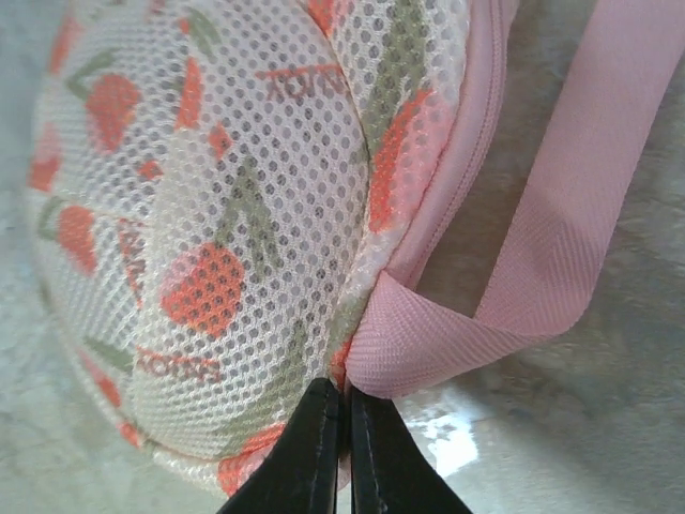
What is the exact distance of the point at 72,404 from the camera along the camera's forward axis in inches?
7.46

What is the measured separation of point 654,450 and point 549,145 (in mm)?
72

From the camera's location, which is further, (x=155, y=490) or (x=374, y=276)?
(x=155, y=490)

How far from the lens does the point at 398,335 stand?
0.271 feet

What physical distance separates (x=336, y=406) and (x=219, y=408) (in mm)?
37

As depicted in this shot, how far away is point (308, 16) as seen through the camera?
3.51 inches

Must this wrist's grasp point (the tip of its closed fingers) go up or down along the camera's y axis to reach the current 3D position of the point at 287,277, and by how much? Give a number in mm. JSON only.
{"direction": "up", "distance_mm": 28}

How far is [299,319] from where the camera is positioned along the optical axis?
8.9cm

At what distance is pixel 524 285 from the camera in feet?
0.338

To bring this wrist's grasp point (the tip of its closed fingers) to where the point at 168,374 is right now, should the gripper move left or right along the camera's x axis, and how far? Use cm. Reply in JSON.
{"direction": "left", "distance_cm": 4.2}

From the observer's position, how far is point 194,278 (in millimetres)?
92

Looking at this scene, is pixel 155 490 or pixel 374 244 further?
pixel 155 490

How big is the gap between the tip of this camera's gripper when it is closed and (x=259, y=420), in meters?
0.021

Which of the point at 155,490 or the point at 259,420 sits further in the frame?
the point at 155,490

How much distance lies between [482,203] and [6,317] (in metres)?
0.242

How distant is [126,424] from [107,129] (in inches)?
3.30

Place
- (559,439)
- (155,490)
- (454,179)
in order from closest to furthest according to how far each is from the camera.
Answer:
(454,179), (559,439), (155,490)

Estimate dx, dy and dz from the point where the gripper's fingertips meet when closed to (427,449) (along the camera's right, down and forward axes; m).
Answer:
(0.023, 0.020, 0.019)

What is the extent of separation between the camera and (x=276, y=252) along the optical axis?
0.087 m

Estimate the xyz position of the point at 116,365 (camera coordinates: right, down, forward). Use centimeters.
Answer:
(-5.9, 2.9, 10.9)

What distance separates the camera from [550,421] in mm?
101

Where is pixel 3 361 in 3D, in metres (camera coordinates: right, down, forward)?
(-0.178, 0.056, 0.218)

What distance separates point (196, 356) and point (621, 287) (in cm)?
9.8

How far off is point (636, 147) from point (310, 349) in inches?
3.34

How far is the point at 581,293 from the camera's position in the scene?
97 mm

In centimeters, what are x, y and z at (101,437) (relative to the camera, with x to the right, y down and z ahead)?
(-10.5, 7.9, 17.9)

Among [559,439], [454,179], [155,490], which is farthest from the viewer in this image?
[155,490]
